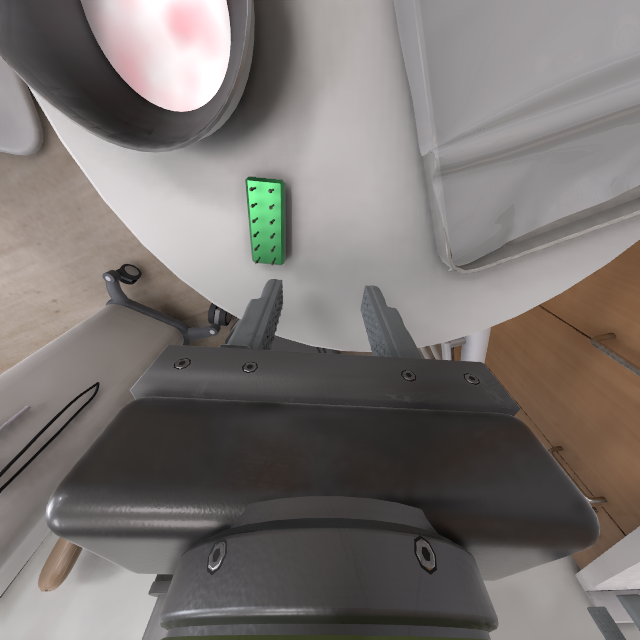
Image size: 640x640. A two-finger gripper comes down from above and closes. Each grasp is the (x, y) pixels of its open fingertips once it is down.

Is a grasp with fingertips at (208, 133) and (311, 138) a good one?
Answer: No

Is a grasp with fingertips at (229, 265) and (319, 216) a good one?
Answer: Yes

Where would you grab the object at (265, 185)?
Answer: [[236, 220], [299, 226]]

